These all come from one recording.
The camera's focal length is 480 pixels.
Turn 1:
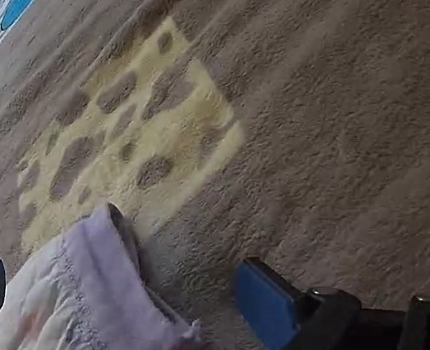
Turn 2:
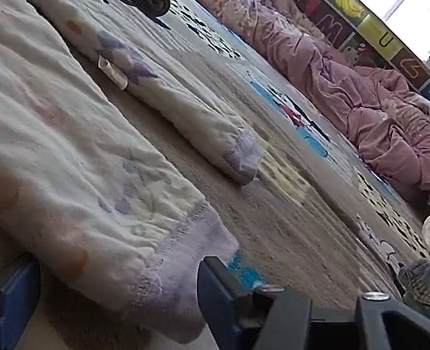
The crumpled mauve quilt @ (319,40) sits 1679 mm from the camera.
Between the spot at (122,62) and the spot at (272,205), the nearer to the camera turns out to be the spot at (122,62).
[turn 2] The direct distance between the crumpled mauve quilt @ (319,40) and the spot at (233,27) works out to 375 mm.
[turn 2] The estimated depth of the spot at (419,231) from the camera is 1154 mm.
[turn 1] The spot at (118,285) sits 150 mm from the camera.
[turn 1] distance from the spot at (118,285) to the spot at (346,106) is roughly 95 mm
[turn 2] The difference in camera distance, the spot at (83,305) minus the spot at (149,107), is -182 mm.
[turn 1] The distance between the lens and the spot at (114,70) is 269 mm.
